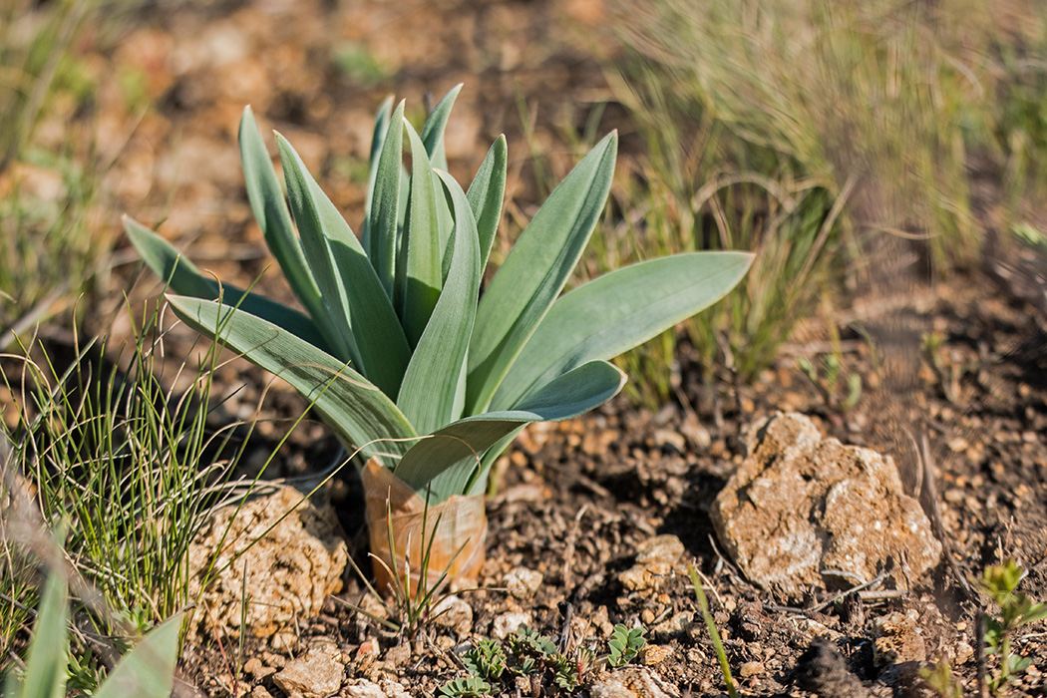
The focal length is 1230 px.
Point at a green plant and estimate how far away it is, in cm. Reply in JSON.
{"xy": [432, 314], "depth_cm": 41.7}
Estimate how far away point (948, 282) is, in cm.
63.4
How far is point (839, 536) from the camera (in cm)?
47.5
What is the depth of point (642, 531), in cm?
52.2
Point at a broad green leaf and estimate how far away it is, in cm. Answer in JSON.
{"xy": [537, 271], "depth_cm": 45.5}
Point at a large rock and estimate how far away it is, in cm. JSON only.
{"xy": [818, 512], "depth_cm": 48.3}
